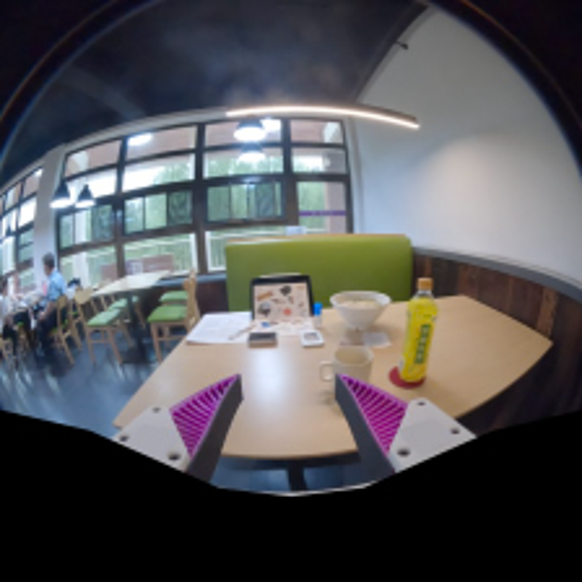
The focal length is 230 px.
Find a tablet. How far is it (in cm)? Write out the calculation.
Location: (284, 297)
Edge pixels: (253, 297), (310, 297)
Size in the image = 310 - 253 = 57 px
Actual size ≈ 22.6 cm
Depth = focal length · actual size / size in the image = 230 · 22.6 / 57 = 91.2 cm
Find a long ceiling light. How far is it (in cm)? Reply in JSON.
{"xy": [375, 113], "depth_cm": 94.0}
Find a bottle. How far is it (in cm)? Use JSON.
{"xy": [422, 310], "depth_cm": 38.9}
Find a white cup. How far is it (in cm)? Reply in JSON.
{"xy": [349, 357], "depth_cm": 46.3}
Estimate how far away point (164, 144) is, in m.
2.40
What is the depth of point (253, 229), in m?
3.16
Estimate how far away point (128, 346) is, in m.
2.19
